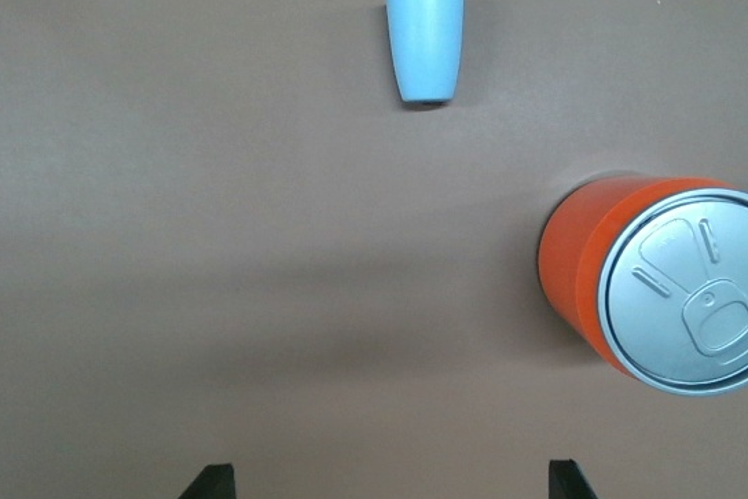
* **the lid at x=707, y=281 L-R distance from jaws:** 229 mm right
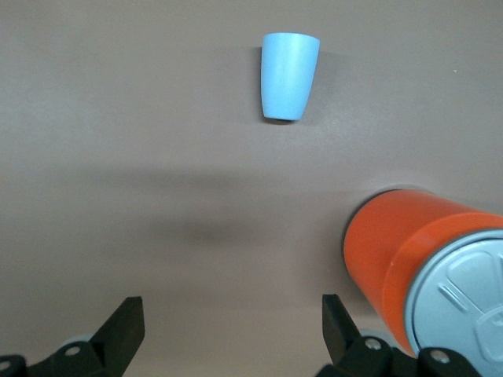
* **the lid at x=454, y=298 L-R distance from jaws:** 201 mm right
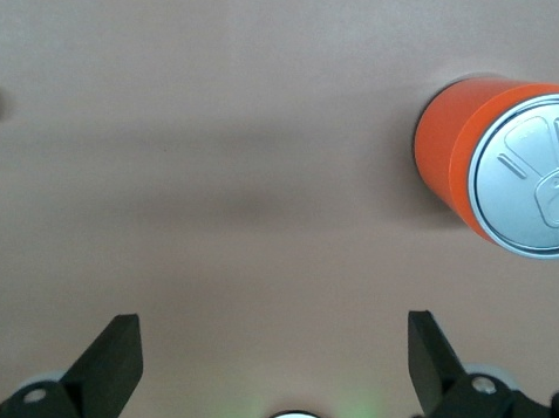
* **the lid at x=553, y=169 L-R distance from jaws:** 253 mm right
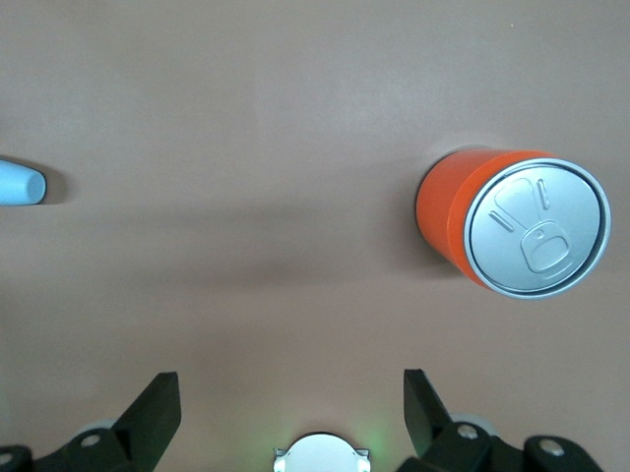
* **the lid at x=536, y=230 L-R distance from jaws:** 264 mm right
